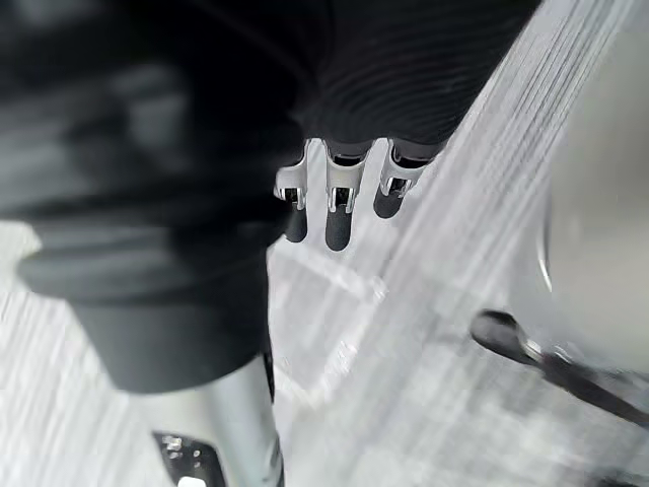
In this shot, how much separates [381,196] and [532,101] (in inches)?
18.98

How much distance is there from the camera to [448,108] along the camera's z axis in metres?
0.079

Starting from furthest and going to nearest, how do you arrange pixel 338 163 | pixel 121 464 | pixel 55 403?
pixel 55 403
pixel 121 464
pixel 338 163

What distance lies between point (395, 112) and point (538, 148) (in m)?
0.519

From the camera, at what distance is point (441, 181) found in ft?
1.714

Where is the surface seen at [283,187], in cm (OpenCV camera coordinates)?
(-1.4, -3.0, 13.0)

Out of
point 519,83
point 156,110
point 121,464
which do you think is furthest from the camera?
point 121,464

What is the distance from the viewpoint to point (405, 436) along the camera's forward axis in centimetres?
51.8

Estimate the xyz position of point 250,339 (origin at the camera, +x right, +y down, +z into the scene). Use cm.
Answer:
(-1.2, 1.5, 5.6)

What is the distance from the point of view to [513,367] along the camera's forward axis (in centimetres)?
47.4

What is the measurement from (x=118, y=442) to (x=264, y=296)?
3.236 feet

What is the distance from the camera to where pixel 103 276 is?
0.152 ft

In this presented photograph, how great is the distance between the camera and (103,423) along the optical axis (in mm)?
811

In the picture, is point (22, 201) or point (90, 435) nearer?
point (22, 201)

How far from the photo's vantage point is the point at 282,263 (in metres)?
0.624

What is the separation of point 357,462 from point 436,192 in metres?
0.492

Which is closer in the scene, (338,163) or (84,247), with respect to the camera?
(84,247)

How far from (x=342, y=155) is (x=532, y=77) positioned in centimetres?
53.9

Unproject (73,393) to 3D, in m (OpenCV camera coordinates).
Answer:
(-0.706, 0.398, 0.889)

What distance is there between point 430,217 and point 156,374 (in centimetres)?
53.2

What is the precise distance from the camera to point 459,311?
499 mm

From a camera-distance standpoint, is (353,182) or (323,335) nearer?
(353,182)

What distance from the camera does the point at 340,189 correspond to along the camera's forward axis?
0.494ft
